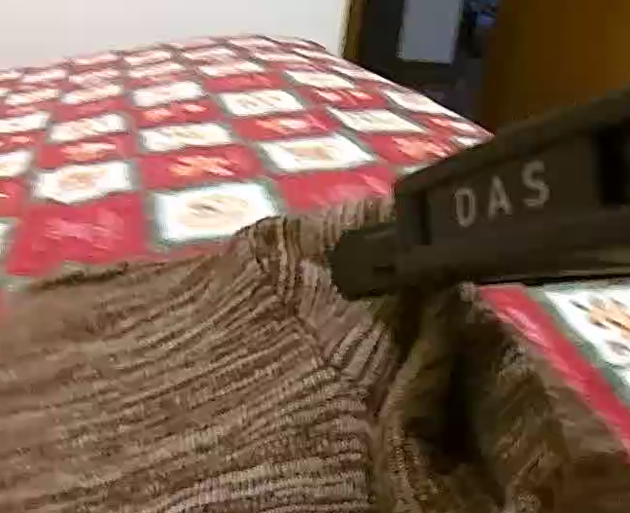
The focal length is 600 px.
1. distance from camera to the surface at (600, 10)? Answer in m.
Looks like 2.028 meters.
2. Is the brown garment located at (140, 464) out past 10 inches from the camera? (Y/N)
N
